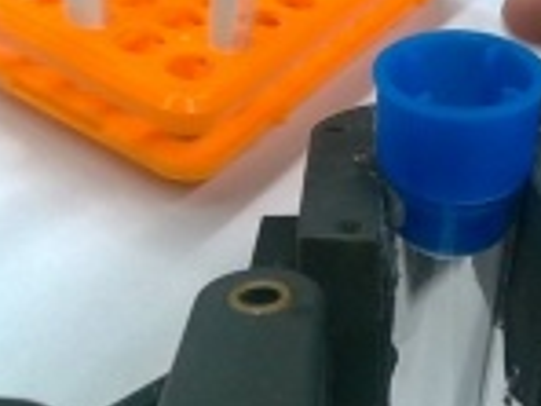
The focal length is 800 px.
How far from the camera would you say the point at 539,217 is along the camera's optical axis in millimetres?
85

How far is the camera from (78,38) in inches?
10.96

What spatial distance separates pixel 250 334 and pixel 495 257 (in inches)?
1.38

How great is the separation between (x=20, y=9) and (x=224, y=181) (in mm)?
95

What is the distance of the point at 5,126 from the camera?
0.316m

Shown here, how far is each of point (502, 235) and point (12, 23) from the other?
236mm

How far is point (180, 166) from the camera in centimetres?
28.2

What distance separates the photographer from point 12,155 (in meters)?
0.305

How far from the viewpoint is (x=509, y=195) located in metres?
0.088

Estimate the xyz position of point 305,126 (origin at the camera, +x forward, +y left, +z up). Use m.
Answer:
(0.337, -0.016, 0.033)

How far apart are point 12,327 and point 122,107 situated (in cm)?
8.6

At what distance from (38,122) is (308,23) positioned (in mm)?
112

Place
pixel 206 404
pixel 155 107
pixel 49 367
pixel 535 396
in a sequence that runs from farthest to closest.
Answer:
pixel 155 107
pixel 49 367
pixel 535 396
pixel 206 404

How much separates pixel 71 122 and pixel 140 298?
0.077 m

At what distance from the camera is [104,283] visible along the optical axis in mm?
264

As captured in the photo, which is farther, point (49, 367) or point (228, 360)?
point (49, 367)

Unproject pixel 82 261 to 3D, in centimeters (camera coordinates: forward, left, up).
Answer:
(27.1, 6.1, -1.9)

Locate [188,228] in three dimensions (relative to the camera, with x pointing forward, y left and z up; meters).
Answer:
(0.287, 0.028, -0.009)

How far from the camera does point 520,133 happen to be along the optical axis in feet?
0.277

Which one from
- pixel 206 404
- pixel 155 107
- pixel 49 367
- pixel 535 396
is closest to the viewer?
pixel 206 404

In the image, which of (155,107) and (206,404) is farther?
(155,107)

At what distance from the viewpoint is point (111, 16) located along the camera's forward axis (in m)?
0.290
